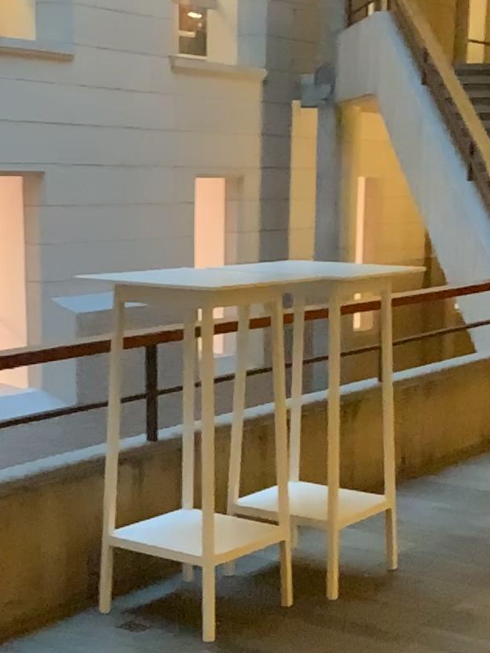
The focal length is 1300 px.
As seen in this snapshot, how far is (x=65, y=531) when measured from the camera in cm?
450

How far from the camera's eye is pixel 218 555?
446 centimetres

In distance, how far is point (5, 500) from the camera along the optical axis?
4274 mm

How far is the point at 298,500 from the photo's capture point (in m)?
4.84

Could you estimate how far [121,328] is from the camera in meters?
4.44
